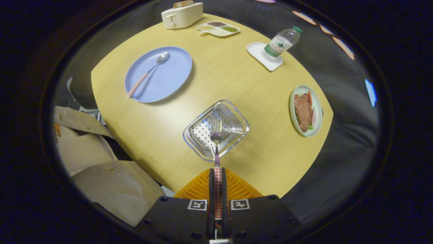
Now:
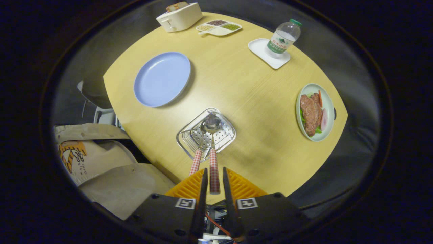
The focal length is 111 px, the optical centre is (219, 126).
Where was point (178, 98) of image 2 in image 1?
[176, 93]
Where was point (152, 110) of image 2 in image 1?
[144, 106]
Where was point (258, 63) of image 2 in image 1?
[255, 65]
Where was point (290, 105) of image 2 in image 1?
[284, 104]
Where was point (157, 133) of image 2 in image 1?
[150, 132]
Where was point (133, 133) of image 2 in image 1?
[121, 131]
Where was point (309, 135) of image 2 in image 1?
[303, 131]
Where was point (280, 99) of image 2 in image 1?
[275, 99]
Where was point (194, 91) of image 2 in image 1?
[193, 88]
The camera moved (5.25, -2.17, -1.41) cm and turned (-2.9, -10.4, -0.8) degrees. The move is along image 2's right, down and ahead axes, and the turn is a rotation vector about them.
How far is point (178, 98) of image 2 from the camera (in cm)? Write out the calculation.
Match in image 1: (176, 93)
Lens distortion: too large to triangulate
Depth by eye ≈ 29.8 cm
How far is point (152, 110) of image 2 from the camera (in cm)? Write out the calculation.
Match in image 1: (144, 106)
Lens distortion: too large to triangulate
Depth by eye ≈ 30.8 cm
